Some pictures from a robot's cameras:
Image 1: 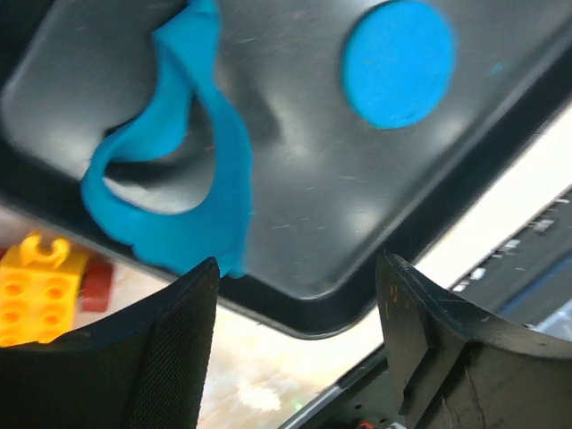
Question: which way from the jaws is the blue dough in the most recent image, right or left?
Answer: right

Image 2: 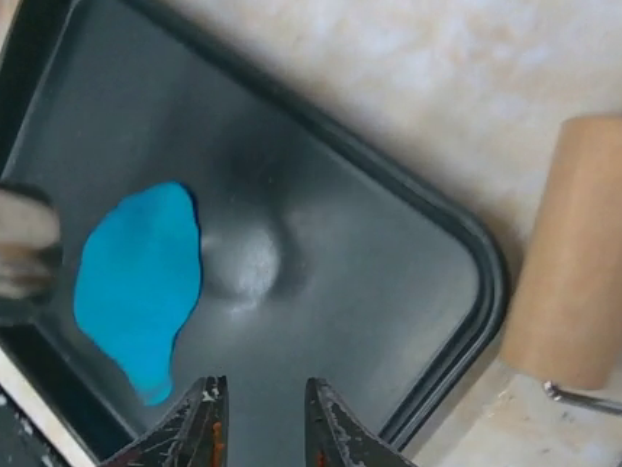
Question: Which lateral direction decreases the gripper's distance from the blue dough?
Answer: left

